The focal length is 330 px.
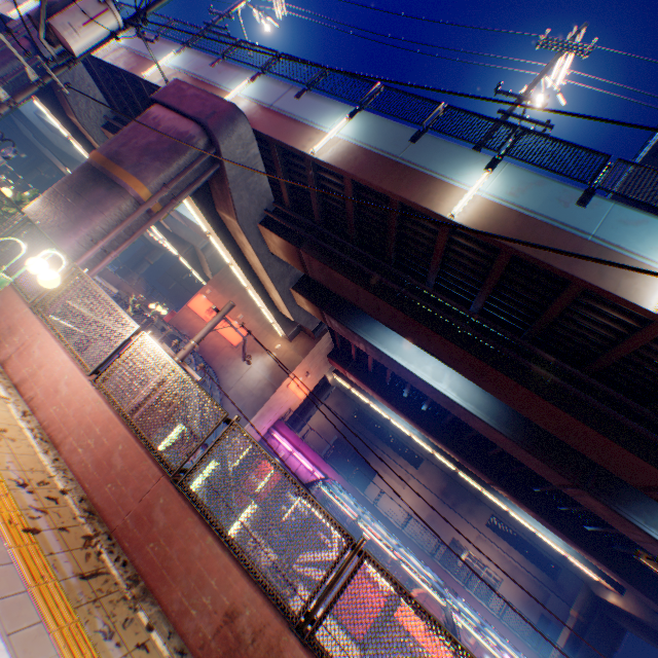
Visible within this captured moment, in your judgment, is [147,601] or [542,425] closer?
[147,601]

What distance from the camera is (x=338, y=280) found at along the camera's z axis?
13.4 m

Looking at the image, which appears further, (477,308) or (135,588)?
(477,308)

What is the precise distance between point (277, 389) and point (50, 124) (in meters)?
34.6

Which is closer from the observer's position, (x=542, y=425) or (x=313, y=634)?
(x=313, y=634)

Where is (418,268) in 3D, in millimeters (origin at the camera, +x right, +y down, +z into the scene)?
(3253, -2175, 11898)

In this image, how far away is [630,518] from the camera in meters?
12.6

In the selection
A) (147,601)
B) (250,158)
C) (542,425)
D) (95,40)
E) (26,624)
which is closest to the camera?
(26,624)

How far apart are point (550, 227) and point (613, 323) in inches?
113

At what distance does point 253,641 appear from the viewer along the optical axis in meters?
3.90

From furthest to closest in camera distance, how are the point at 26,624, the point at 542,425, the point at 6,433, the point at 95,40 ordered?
the point at 542,425
the point at 95,40
the point at 6,433
the point at 26,624

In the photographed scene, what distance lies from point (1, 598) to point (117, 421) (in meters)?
2.57

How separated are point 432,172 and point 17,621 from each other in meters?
11.4

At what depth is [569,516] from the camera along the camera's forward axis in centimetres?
2189

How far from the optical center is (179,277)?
6356 centimetres

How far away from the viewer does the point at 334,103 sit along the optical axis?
460 inches

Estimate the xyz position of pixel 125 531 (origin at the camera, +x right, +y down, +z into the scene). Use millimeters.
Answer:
(-2862, 2847, 4637)

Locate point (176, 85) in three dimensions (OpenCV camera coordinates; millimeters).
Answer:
(-5714, -9100, 12312)

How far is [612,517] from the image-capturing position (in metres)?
13.5

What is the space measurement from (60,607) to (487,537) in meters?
47.7

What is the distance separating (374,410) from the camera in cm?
4769

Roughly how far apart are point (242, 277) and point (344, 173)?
10209 mm

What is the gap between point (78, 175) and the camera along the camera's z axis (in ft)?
36.6
